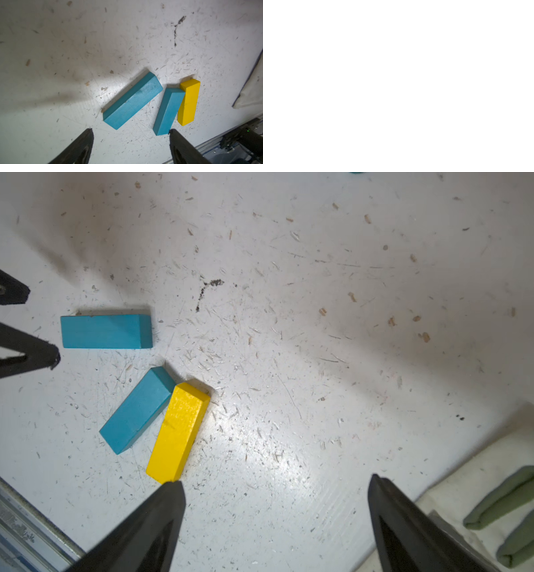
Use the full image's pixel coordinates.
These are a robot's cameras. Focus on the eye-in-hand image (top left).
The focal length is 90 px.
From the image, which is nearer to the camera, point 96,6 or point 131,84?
point 96,6

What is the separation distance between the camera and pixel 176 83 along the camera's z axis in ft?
0.53

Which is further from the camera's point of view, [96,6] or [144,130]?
[144,130]

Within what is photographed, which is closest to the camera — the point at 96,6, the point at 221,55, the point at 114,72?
the point at 96,6

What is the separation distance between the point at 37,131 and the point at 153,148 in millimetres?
218

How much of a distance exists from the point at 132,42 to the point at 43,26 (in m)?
0.08

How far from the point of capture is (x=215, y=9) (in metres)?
0.13

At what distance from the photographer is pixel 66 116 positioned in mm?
119

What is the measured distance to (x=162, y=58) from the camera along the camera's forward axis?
0.434 ft

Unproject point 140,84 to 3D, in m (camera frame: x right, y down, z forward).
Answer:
(0.013, 0.003, 0.129)

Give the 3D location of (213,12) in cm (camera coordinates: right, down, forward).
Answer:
(11.5, -9.0, 12.8)

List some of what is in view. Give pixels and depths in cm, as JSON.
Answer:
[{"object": "lone teal block", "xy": [132, 100], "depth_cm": 12.7}]

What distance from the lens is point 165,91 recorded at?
158mm

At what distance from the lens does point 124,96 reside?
13.3 cm

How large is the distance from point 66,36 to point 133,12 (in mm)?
72

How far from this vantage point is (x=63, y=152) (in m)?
0.06

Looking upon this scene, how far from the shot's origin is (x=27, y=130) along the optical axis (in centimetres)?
11.0

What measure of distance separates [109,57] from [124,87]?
0.04m
